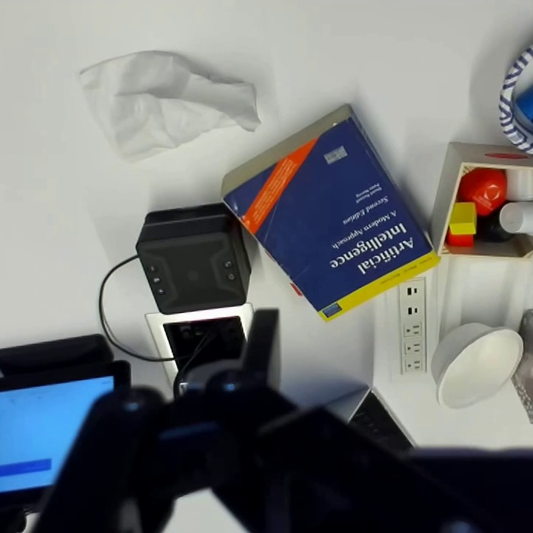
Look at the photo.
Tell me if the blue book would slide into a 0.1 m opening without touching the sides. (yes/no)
No

